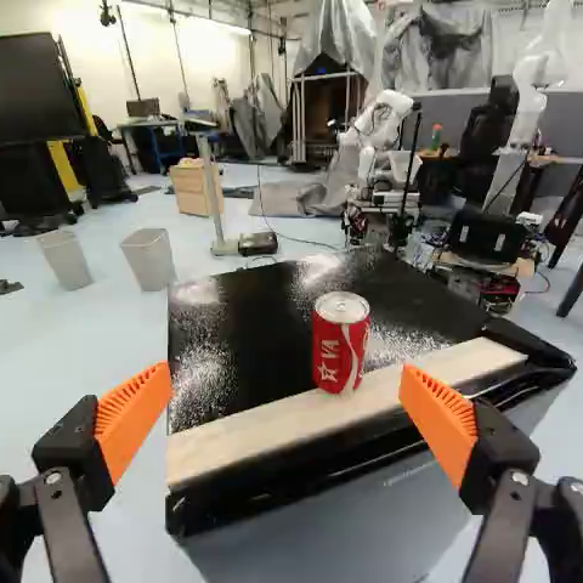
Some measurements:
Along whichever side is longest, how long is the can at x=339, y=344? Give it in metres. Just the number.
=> 0.113
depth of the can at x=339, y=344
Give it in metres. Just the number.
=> 0.287
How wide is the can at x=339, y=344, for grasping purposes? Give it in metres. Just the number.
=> 0.057
